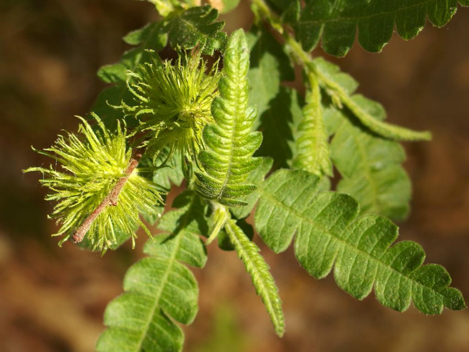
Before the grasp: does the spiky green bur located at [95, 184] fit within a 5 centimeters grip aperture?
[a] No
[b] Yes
[b]
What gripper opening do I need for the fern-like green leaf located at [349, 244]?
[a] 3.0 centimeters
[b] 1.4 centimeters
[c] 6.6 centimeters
[b]
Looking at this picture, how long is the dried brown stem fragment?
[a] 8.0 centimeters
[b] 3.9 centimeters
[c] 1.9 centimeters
[c]
